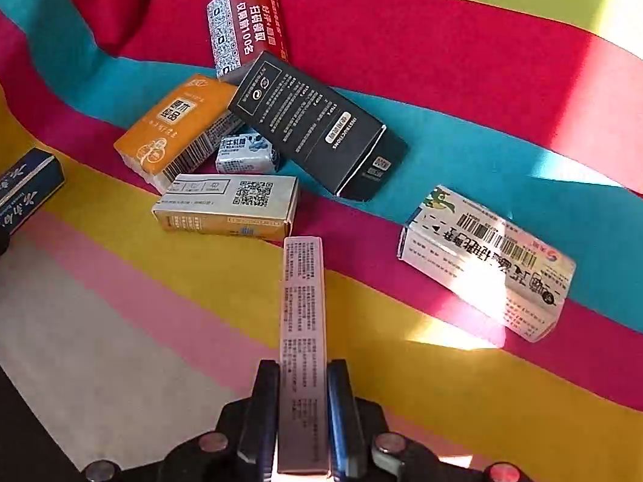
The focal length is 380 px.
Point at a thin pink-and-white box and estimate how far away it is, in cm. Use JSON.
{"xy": [302, 326], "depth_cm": 12.7}
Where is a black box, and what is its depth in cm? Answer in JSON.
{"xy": [316, 126], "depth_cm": 15.8}
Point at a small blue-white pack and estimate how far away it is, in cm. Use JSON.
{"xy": [247, 150], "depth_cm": 19.7}
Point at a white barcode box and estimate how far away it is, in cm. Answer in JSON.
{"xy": [486, 259], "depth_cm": 13.4}
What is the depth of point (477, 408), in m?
0.121
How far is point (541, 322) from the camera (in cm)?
12.6
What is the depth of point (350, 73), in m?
0.180
